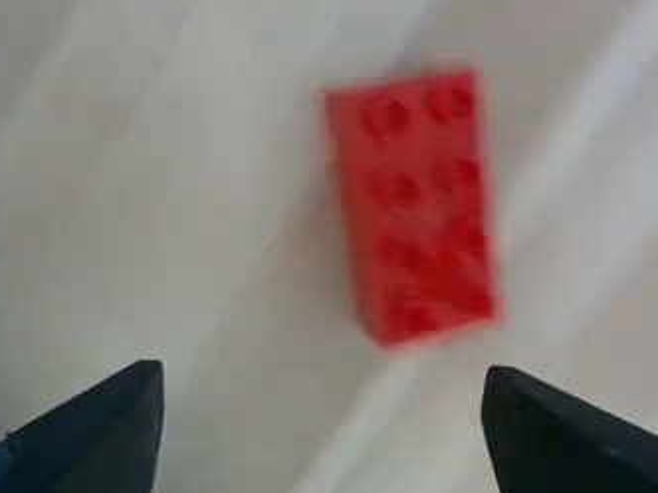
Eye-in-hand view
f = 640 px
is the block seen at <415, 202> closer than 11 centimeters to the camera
no
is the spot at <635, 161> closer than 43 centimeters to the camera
yes
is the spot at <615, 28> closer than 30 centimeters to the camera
yes
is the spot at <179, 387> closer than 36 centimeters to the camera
yes
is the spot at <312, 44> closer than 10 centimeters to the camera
no
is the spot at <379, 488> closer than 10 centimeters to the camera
no
